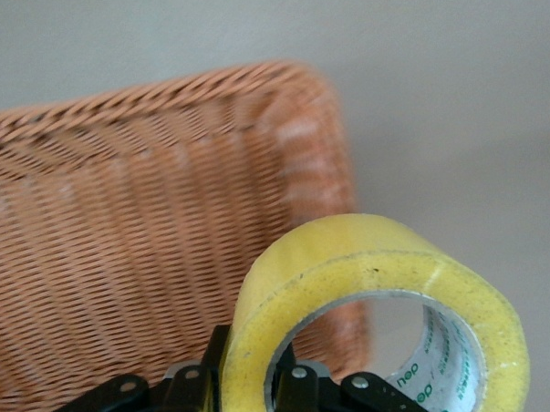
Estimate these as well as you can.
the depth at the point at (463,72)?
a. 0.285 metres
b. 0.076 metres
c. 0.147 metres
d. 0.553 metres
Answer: a
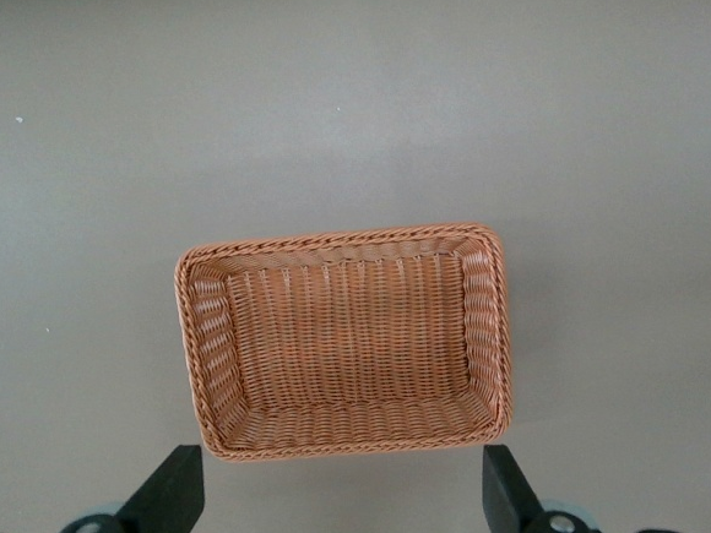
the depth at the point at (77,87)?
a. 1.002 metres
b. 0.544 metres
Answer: b
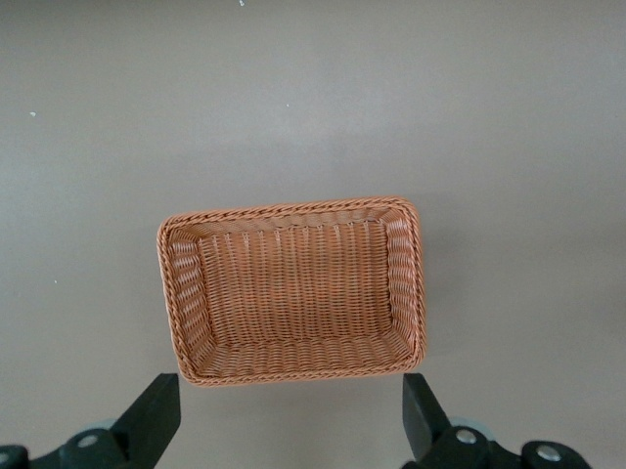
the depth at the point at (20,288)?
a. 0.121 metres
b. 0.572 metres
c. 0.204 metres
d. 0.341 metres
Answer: b
